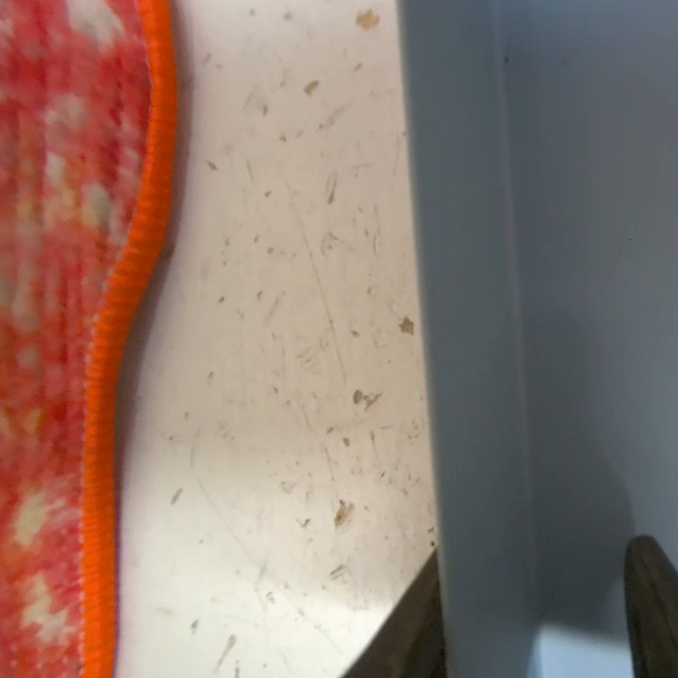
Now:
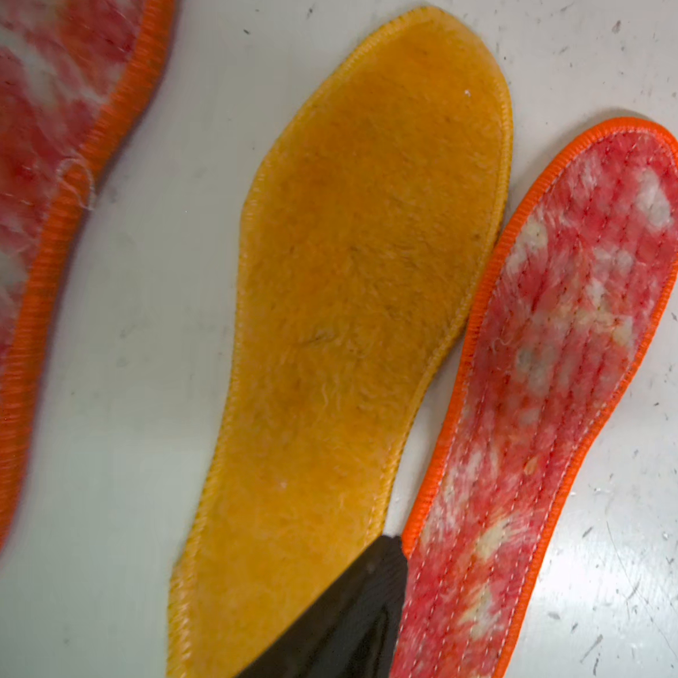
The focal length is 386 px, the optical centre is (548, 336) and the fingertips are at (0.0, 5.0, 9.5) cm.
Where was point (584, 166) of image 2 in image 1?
out of view
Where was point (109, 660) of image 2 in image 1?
out of view
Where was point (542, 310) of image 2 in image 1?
[3, 221]
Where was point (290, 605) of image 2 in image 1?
out of view
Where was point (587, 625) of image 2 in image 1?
[211, 622]
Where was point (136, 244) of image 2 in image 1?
out of view
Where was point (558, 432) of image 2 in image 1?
[64, 371]
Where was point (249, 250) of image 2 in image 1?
out of view
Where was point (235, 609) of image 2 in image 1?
out of view
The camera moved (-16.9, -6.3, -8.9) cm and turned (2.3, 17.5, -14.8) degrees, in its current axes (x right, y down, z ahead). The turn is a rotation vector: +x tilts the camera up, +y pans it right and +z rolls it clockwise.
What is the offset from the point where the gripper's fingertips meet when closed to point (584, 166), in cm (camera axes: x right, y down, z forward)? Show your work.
In image 1: out of view, so can't triangulate
Estimated depth ≈ 15.3 cm
Right of the camera ≈ 1.5 cm
Down from the camera ≈ -6.3 cm
Offset = (right, down, depth) − fingertips = (1.5, -6.3, 15.3) − (0.0, 5.0, 9.5) = (1.5, -11.3, 5.8) cm
Between the fingers? no
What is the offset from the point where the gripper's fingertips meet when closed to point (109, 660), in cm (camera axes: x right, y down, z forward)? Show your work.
In image 1: out of view, so can't triangulate
Estimated depth ≈ 12.8 cm
Right of the camera ≈ -14.6 cm
Down from the camera ≈ 10.1 cm
Offset = (right, down, depth) − fingertips = (-14.6, 10.1, 12.8) − (0.0, 5.0, 9.5) = (-14.6, 5.1, 3.3) cm
Between the fingers? no
